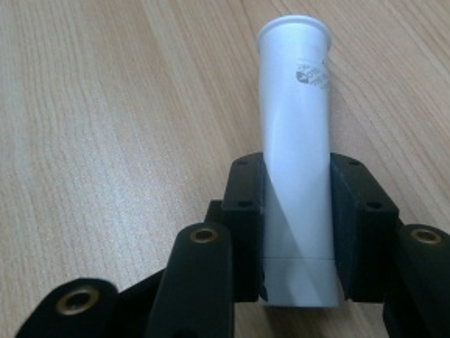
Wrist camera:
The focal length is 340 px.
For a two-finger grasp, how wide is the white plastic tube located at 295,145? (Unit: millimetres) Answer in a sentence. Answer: The width of the white plastic tube located at 295,145 is 18 mm.
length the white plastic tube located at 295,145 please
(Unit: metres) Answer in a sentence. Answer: End to end, the white plastic tube located at 295,145 spans about 0.08 m.
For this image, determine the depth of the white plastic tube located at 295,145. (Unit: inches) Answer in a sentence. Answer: The distance from the camera to the white plastic tube located at 295,145 is 4 in.
